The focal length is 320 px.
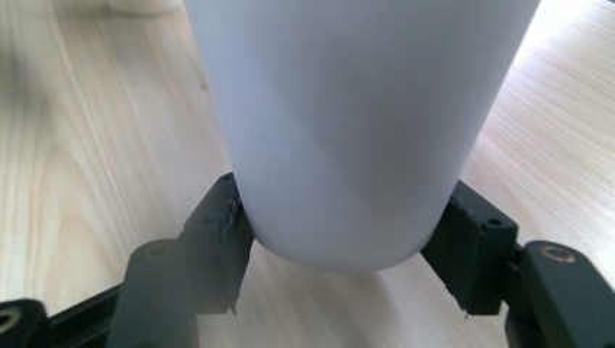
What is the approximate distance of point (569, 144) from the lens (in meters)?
0.191

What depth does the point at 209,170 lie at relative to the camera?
15.3 centimetres

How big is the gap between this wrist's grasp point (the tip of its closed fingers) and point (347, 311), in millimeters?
47

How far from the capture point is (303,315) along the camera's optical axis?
11.7cm

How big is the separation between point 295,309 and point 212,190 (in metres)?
0.060

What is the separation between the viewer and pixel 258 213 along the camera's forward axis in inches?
2.81

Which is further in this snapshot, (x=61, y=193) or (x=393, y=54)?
(x=61, y=193)

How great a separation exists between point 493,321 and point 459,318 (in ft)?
0.039

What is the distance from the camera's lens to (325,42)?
0.040 metres

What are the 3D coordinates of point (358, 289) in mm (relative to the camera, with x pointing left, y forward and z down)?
(-21, 125, 46)

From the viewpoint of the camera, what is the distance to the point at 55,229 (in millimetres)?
125

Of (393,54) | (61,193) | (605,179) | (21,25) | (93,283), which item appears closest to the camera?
(393,54)

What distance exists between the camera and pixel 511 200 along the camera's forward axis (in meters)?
0.159

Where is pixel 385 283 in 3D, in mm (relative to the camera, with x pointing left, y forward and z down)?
(-32, 127, 44)

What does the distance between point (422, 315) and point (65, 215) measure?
14.9 cm

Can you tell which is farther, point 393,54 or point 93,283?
point 93,283

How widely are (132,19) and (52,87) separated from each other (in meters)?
0.086

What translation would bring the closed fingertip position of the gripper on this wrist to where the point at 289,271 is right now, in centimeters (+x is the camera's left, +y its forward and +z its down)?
(1.6, 1.4, 3.3)

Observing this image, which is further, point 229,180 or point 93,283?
point 93,283

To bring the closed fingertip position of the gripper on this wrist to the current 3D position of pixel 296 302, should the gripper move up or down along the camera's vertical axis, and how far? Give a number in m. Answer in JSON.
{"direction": "down", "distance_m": 0.042}

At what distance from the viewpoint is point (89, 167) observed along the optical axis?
146 millimetres

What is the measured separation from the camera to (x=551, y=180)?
0.558 feet

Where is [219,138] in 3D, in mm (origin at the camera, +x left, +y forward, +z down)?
(46, 167, -19)

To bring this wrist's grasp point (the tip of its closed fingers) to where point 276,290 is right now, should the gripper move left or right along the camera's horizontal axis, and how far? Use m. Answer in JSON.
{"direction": "left", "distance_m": 0.021}

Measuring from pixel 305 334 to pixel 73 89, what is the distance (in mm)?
182

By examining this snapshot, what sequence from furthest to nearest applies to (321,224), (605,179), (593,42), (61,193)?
(593,42)
(605,179)
(61,193)
(321,224)
